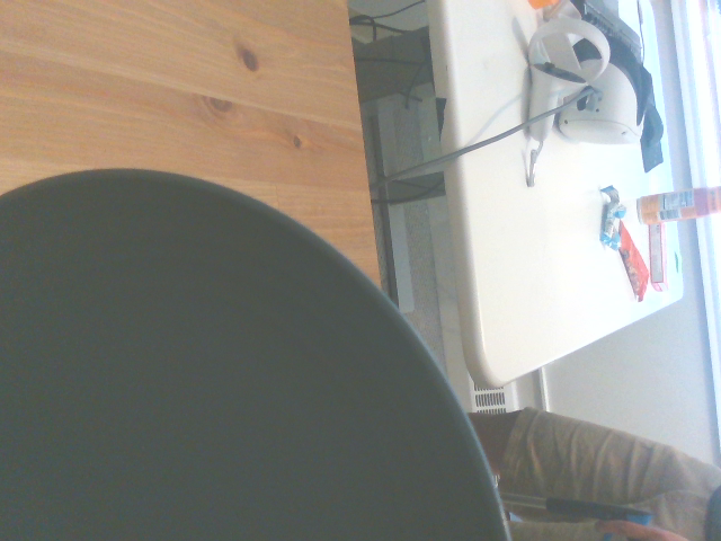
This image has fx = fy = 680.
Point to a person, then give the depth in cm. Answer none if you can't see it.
(585, 473), 123 cm
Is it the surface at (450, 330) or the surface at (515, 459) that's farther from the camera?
The surface at (450, 330).
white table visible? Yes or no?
Yes.
